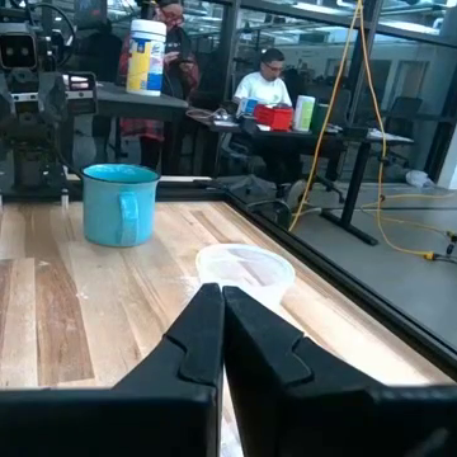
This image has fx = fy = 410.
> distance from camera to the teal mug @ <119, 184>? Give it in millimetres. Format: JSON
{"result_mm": 531}
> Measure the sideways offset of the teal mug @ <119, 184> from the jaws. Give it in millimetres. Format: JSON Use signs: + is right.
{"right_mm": -98}
